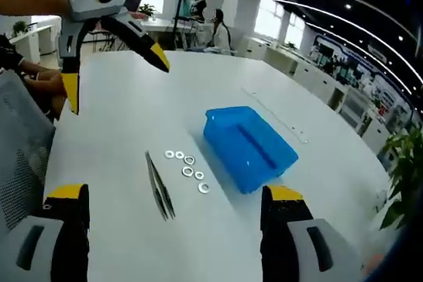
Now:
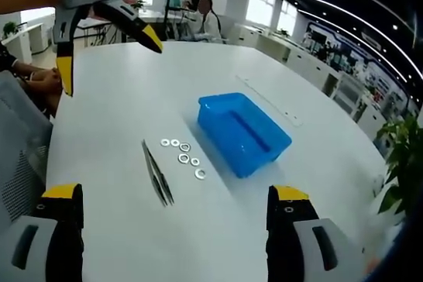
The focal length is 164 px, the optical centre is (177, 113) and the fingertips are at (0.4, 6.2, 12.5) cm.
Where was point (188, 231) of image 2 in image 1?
[188, 245]
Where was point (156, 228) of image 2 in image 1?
[156, 241]
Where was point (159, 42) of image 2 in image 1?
[166, 60]
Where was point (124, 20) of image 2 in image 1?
[132, 36]
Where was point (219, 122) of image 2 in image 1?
[225, 135]
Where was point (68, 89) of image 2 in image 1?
[74, 107]
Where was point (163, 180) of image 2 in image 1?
[165, 193]
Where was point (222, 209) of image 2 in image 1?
[224, 224]
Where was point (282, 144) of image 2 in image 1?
[288, 160]
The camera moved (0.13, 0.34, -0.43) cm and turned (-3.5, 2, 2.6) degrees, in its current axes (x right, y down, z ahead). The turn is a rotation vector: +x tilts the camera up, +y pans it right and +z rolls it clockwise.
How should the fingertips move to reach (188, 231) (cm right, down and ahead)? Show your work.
In image 1: (188, 245)
Lens distortion: too large to triangulate
Estimated depth: about 16.7 cm
Right of the camera: about 1.4 cm
Down from the camera: about 14.8 cm
From the fingertips = (right, down, depth) - fingertips = (1.4, 14.8, 16.7) - (0.4, 6.2, 12.5) = (1.0, 8.6, 4.2) cm
Would closing now pinch that exact spot? no
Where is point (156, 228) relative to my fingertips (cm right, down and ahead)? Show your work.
In image 1: (156, 241)
Lens distortion: too large to triangulate
Estimated depth: about 16.6 cm
Right of the camera: about -2.5 cm
Down from the camera: about 14.2 cm
From the fingertips = (right, down, depth) - fingertips = (-2.5, 14.2, 16.6) - (0.4, 6.2, 12.5) = (-2.9, 8.0, 4.1) cm
Would closing now pinch that exact spot? no
